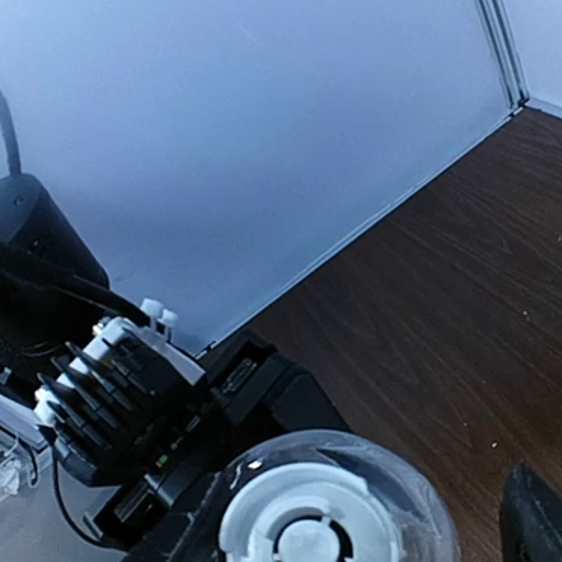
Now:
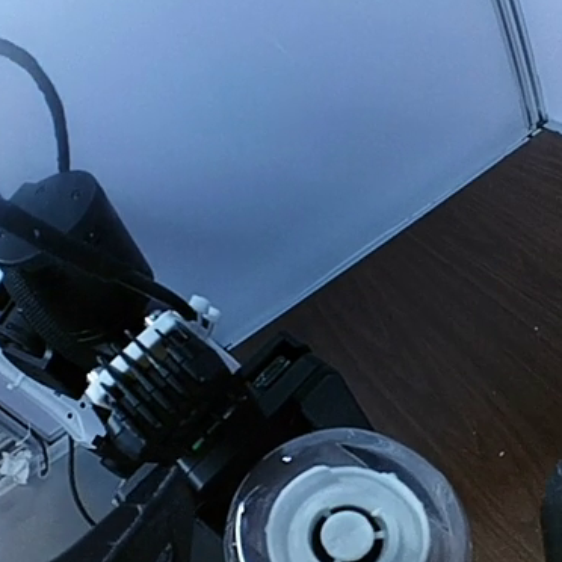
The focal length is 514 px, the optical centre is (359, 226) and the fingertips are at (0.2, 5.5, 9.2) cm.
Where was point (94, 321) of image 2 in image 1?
[51, 332]
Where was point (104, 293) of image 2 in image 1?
[56, 302]
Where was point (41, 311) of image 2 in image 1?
out of view
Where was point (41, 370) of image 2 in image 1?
[2, 385]
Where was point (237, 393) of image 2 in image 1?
[198, 404]
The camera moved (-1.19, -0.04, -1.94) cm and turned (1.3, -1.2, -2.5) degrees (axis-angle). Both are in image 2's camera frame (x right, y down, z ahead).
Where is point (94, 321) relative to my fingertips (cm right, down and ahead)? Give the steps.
In image 1: (51, 332)
Lens distortion: too large to triangulate
Depth: about 19.3 cm
Right of the camera: about -11.1 cm
Down from the camera: about 3.9 cm
Offset = (right, down, depth) - fingertips = (-11.1, 3.9, 19.3) - (0.2, 5.5, 9.2) = (-11.3, -1.6, 10.1) cm
Between the fingers? no
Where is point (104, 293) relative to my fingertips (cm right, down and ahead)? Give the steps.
In image 1: (56, 302)
Lens distortion: too large to triangulate
Depth: about 19.1 cm
Right of the camera: about -10.4 cm
Down from the camera: about 2.7 cm
Offset = (right, down, depth) - fingertips = (-10.4, 2.7, 19.1) - (0.2, 5.5, 9.2) = (-10.6, -2.8, 9.9) cm
Between the fingers? no
